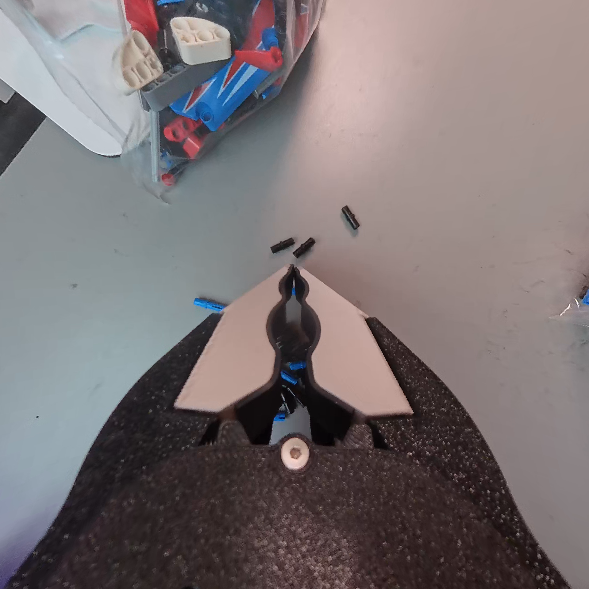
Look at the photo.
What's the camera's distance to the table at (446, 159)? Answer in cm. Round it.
16 centimeters.

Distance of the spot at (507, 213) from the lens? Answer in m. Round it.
0.16 meters.

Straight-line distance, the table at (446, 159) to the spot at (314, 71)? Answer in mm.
109 millimeters.

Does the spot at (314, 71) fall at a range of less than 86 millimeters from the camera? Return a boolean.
False

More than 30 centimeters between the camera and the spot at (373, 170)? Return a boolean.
False

